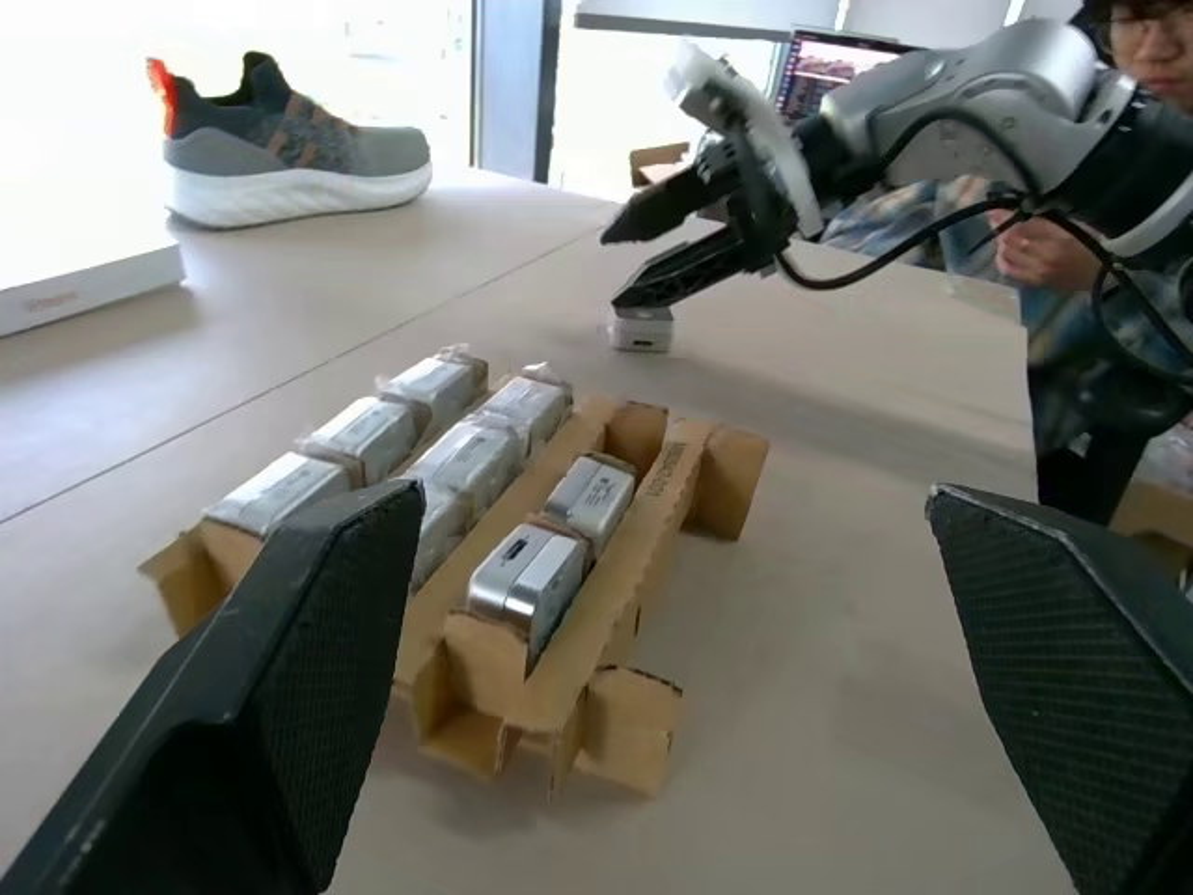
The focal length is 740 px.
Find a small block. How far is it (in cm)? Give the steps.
Position in the image: (642, 332)
Endpoints: (608, 330), (671, 330)
Size in pixels = 671 − 608 = 63 px
Real size ≈ 4.0 cm
Depth = focal length × real size ÷ size in pixels = 740 × 4.0 ÷ 63 = 47.0 cm
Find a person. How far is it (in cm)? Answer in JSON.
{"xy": [1160, 49], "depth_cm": 89.5}
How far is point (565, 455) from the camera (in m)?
0.297
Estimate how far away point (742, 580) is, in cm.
29.5
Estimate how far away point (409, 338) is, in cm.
45.2
